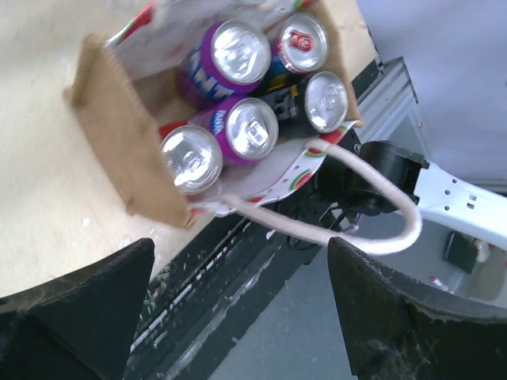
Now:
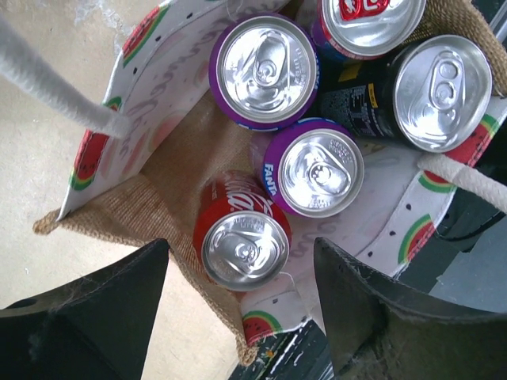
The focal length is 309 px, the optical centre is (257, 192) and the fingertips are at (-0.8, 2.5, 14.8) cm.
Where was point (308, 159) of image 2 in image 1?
[246, 118]
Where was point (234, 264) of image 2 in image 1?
[181, 166]
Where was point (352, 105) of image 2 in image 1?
[278, 98]
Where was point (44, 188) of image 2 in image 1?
out of view
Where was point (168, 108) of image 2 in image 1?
[141, 59]
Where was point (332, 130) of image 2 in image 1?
[265, 105]
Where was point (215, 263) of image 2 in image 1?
[168, 160]
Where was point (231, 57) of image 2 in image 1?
[221, 37]
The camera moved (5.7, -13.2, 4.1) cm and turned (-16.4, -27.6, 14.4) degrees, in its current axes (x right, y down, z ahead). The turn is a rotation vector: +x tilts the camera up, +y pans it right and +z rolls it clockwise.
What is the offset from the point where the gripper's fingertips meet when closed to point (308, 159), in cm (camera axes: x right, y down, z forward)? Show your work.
Match in image 1: (246, 118)
Lens distortion: small
Corrected for the turn = (246, 118) rotated by (16.4, 27.6, -14.4) degrees = (376, -14)
Disparity in y = -14 - 159 = -173 px
Pixels from centre = -14 - 192 = -206 px
Depth = (focal length · move down - pixels from centre · move ahead) / disparity = (309 · (-13.2) - (-206) · 4.1) / (-173) = (-4078.8 - (-844.6)) / (-173) = -3234.2 / (-173) = 18.7 cm
Right of the camera = (x - centre x) · depth / focal length = (308 - 257) · 18.7 / 309 = 3.1 cm
Down from the camera = (y - centre y) · depth / focal length = (159 - 192) · 18.7 / 309 = -2.0 cm
Offset = (right, down, depth) - fingertips = (3.1, -2.0, 18.7) - (-0.8, 2.5, 14.8) = (3.9, -4.5, 3.9) cm
If I closed now, would that point be between the fingertips? no
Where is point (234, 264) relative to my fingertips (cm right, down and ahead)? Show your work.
Match in image 1: (181, 166)
Lens distortion: small
Corrected for the turn = (181, 166) rotated by (16.4, 27.6, -14.4) degrees = (316, 74)
Disparity in y = 74 - 264 = -190 px
Pixels from centre = 74 - 192 = -118 px
Depth = (focal length · move down - pixels from centre · move ahead) / disparity = (309 · (-13.2) - (-118) · 4.1) / (-190) = (-4078.8 - (-483.8)) / (-190) = -3595 / (-190) = 18.9 cm
Right of the camera = (x - centre x) · depth / focal length = (234 - 257) · 18.9 / 309 = -1.4 cm
Down from the camera = (y - centre y) · depth / focal length = (264 - 192) · 18.9 / 309 = 4.4 cm
Offset = (right, down, depth) - fingertips = (-1.4, 4.4, 18.9) - (-0.8, 2.5, 14.8) = (-0.6, 1.9, 4.1) cm
If I closed now, would that point be between the fingertips? no
